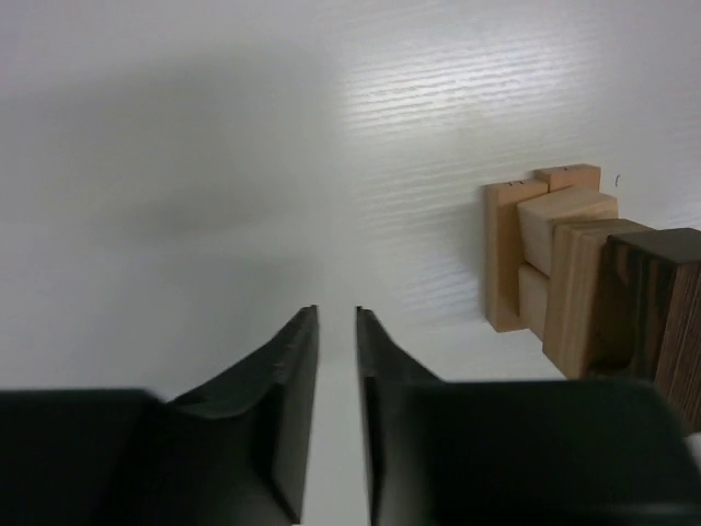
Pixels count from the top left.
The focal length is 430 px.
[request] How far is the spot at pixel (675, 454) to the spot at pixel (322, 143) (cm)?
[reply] ~18.2 centimeters
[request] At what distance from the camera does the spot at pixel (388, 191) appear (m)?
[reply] ~0.205 meters
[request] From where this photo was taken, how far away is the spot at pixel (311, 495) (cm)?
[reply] ~26.5 centimeters
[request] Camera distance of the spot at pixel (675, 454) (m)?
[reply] ~0.031 meters
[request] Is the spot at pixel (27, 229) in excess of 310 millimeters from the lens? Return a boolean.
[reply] False
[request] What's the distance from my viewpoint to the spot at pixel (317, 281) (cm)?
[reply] ~21.8 centimeters
